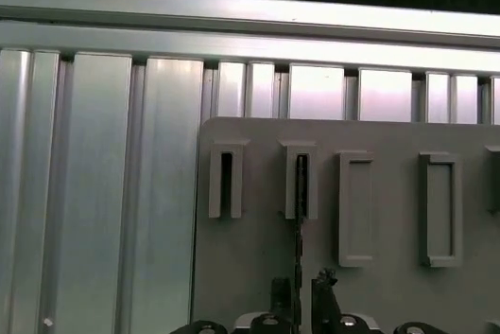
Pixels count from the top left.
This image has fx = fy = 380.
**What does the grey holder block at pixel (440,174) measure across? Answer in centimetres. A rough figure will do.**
2 centimetres

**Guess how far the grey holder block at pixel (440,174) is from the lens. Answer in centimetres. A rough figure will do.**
20 centimetres

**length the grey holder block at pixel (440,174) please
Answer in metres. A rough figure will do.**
0.06 metres

